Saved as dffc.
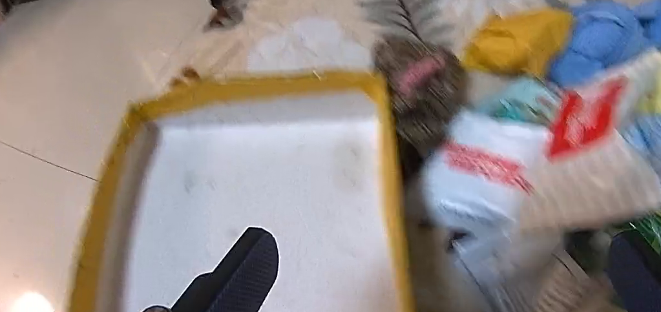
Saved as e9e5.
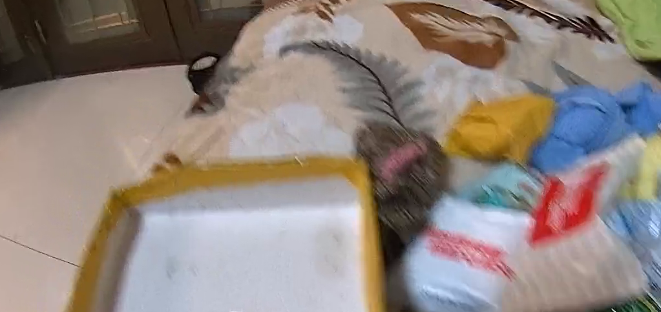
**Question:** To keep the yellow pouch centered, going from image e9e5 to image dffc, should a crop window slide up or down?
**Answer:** Up

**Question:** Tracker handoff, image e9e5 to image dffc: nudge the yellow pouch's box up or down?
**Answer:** Up

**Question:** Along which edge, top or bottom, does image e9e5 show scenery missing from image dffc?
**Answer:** Top

